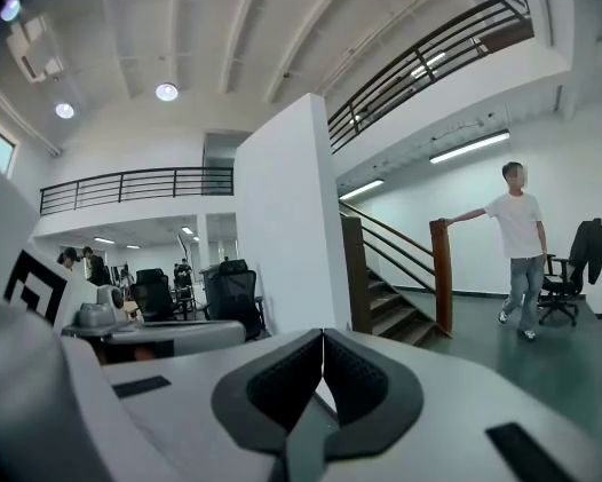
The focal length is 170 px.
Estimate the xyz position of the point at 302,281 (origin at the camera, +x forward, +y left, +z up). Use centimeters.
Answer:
(102.1, -0.8, -24.2)

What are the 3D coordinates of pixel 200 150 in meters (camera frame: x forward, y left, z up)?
(4.399, 2.957, 2.595)

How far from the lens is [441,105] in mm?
1168

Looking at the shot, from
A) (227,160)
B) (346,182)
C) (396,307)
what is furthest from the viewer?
(227,160)

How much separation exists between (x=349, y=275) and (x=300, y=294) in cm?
39.9

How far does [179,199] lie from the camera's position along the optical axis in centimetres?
390.4

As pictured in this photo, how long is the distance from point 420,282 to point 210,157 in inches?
290.01

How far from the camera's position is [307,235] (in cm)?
91.7

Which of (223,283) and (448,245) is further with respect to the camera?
(223,283)

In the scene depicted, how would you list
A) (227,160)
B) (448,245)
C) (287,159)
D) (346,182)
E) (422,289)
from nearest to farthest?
(287,159)
(448,245)
(422,289)
(346,182)
(227,160)

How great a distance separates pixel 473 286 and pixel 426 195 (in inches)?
72.45

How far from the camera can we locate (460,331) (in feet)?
4.252

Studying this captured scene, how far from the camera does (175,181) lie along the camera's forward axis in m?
4.006

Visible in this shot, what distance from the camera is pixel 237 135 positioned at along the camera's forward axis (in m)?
4.972

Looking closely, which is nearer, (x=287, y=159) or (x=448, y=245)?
(x=287, y=159)

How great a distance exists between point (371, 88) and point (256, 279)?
144.93 inches

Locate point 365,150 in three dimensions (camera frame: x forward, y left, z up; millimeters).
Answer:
(2265, -933, 1357)

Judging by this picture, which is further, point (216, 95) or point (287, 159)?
point (216, 95)

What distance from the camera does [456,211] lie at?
7.093 feet

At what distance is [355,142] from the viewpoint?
95.53 inches

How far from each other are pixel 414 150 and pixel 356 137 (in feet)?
3.365

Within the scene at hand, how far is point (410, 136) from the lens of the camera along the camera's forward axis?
1.628 meters

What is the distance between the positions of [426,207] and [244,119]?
18.767ft
